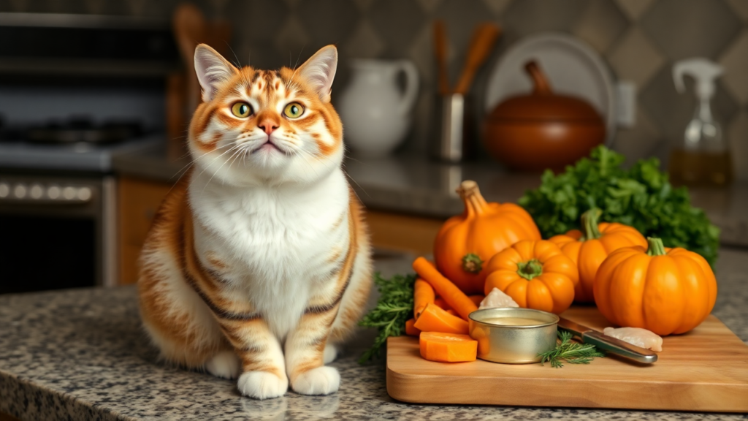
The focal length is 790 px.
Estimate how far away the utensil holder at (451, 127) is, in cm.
278.3
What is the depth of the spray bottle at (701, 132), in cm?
227.1
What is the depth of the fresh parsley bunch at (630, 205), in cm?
128.8
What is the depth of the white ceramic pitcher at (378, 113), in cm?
282.0
